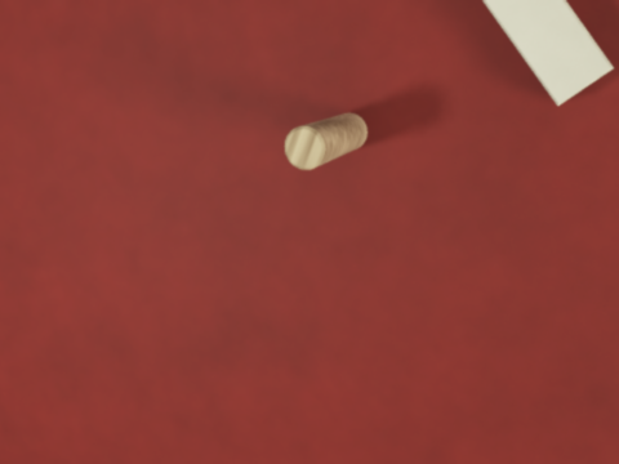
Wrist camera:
Can you tell how far the cylinder at [324, 141] is from the camera? ~12.4in
Can you tell how far the block at [552, 44] is from the camera? ~12.1in
Can you tell how far the spot at [56, 224] is from the camera? ~18.8in
Can you tell how far the spot at [503, 209] is from the camera? ~14.1in
Can you tell how far the spot at [395, 352] is from the camera? ~15.9in
Can you tell how far the spot at [355, 188] is from the camera? ~15.2in
Camera distance of the spot at [328, 330]? ~16.4in
depth from camera for the spot at [330, 121] ~13.3in
